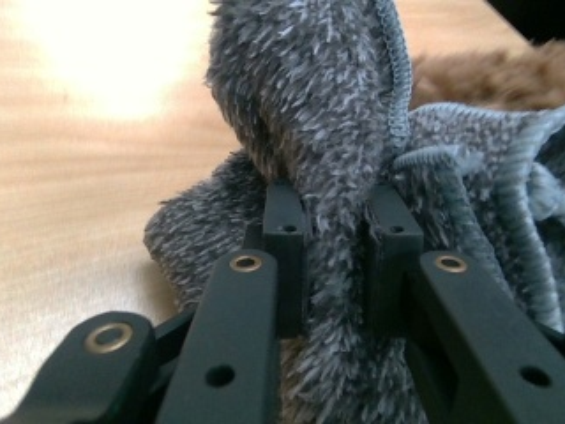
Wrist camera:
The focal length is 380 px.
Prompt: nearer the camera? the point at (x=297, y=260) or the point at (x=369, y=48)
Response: point at (x=297, y=260)

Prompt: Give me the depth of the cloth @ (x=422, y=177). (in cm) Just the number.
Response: 9.7

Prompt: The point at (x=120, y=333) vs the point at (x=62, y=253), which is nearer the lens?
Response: point at (x=120, y=333)

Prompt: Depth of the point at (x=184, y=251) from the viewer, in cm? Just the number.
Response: 13.0

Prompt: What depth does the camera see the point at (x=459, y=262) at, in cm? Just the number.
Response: 7.6

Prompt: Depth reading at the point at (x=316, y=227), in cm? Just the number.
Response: 9.5

